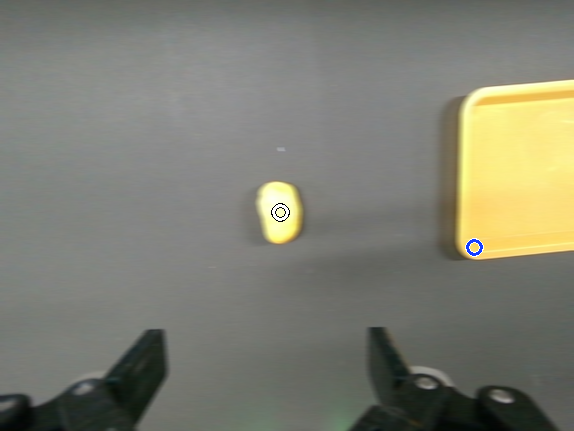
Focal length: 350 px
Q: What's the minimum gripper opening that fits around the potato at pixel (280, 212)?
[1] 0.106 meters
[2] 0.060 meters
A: 2
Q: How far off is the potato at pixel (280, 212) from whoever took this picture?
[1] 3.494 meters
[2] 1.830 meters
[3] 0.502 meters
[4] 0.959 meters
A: 3
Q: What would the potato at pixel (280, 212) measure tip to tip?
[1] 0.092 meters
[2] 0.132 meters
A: 1
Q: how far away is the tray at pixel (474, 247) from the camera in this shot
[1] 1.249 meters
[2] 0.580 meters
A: 2
